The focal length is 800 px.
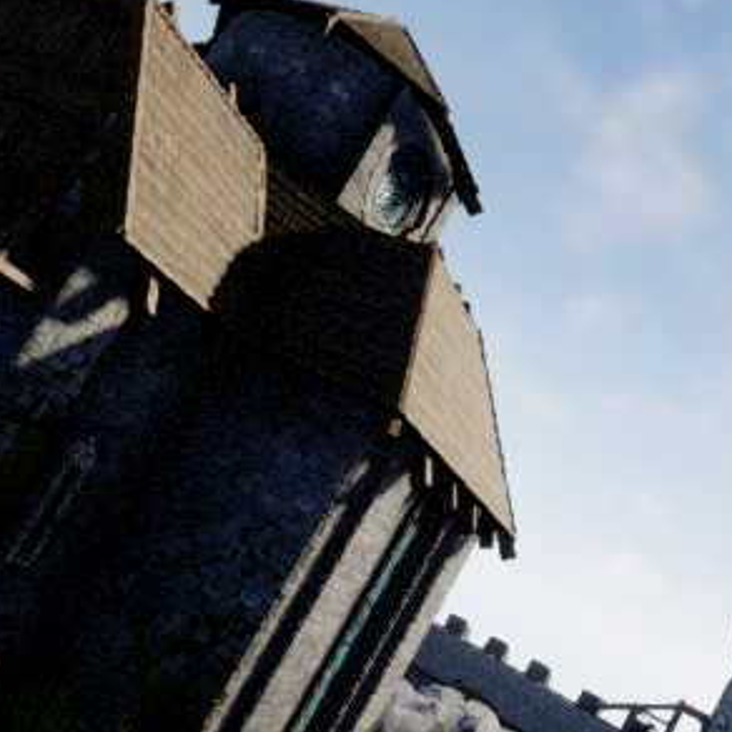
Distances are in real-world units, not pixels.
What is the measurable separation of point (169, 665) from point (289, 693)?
1.80m

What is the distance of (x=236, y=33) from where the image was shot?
16.2 meters

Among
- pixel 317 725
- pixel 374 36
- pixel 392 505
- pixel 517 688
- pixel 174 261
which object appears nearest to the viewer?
pixel 174 261

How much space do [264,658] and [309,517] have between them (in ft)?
6.79

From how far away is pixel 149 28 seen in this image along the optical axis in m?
11.5

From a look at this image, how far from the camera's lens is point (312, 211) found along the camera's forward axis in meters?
14.3

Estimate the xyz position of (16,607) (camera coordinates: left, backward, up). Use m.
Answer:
(4.76, -11.13, -3.38)

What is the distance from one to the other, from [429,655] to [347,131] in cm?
3601

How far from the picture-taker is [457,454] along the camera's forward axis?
12.9m

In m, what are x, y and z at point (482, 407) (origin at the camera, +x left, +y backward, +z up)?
(-2.31, -15.45, -0.86)

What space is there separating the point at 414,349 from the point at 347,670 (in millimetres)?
5922

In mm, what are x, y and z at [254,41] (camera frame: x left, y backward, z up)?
(1882, -15782, 5648)

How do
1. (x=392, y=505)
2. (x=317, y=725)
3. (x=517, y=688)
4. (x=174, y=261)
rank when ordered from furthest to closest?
(x=517, y=688)
(x=317, y=725)
(x=392, y=505)
(x=174, y=261)

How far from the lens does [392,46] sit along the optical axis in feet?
53.8

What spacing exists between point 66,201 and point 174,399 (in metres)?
3.09

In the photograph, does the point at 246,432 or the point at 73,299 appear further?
the point at 246,432

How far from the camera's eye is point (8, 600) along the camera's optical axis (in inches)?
433

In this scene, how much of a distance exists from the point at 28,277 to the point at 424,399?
523 cm

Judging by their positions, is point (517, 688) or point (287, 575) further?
point (517, 688)

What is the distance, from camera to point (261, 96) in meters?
15.2

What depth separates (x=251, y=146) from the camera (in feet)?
45.6

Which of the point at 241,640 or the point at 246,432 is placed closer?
the point at 241,640

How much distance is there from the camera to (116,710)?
35.4 ft
